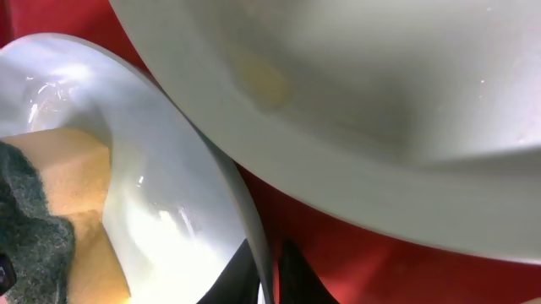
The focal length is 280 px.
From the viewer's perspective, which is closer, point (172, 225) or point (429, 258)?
point (429, 258)

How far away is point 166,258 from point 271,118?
0.09 meters

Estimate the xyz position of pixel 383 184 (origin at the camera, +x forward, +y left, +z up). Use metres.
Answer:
(0.076, -0.032, -0.009)

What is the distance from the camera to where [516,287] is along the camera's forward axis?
2.85 inches

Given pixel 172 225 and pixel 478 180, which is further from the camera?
pixel 172 225

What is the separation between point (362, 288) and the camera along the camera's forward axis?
9.2cm

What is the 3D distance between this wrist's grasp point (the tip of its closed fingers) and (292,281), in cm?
3.0

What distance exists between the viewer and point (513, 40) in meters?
0.06

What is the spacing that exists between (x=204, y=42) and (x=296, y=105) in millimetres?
37

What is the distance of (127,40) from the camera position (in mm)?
112

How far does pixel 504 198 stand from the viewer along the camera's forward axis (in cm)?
6.6

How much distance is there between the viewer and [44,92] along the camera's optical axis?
13.7cm

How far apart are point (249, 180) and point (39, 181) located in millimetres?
87

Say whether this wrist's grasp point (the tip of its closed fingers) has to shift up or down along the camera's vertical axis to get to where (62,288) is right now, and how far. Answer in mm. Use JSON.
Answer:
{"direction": "down", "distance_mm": 27}

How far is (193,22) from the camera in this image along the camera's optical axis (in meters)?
0.09

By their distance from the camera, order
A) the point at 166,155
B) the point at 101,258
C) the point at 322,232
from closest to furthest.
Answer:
the point at 322,232 < the point at 166,155 < the point at 101,258

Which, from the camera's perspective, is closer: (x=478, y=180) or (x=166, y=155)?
(x=478, y=180)

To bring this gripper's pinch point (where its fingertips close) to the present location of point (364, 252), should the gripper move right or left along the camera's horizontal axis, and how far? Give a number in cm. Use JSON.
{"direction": "right", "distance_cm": 3.1}

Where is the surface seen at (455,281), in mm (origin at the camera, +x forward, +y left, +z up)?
(79, -54, -38)

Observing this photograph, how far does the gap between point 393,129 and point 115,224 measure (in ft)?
0.44

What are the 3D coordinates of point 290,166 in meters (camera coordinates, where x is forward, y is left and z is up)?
(0.082, -0.007, -0.005)

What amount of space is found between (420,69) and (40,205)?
0.490 ft

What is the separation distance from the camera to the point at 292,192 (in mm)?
78

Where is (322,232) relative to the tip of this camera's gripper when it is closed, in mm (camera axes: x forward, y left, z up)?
(-2, -19, 7)

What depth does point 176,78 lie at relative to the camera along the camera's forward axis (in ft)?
0.30

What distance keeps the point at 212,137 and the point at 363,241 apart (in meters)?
0.06

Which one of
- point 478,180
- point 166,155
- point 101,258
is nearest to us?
point 478,180
